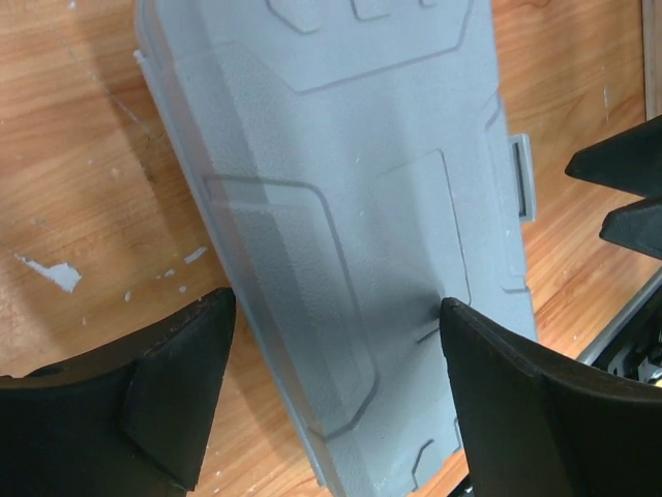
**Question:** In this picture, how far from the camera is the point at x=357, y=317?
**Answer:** ~5.1 inches

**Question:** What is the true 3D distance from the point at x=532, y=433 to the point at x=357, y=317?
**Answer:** ~2.5 inches

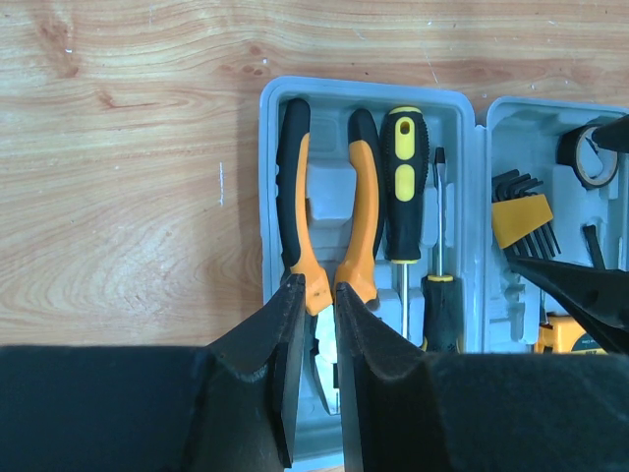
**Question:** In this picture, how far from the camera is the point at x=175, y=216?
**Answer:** ~7.7 inches

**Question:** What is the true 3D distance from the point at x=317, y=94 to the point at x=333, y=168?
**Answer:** ~1.5 inches

